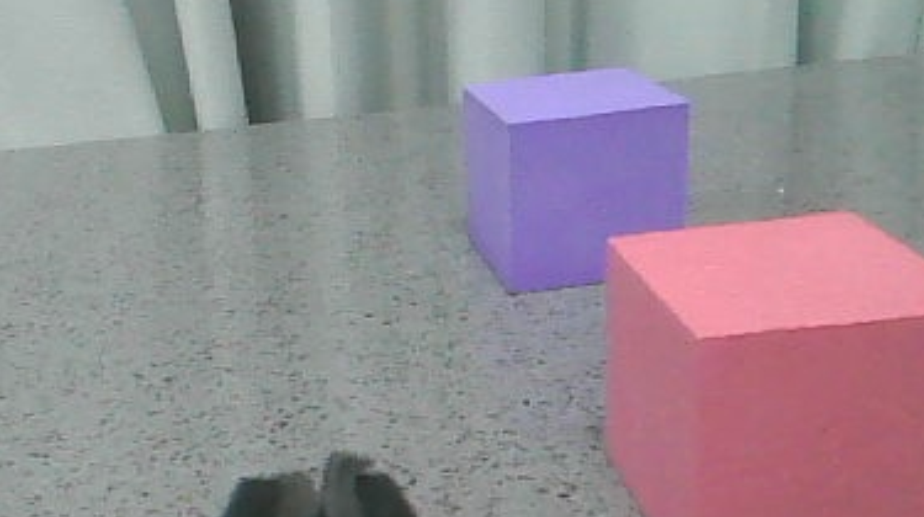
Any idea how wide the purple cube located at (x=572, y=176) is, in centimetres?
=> 8.0 centimetres.
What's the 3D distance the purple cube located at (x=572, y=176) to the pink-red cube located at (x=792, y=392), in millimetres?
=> 166 millimetres.
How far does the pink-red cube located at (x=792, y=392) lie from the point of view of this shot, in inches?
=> 9.3 inches.
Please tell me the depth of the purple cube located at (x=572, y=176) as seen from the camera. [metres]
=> 0.393 metres.
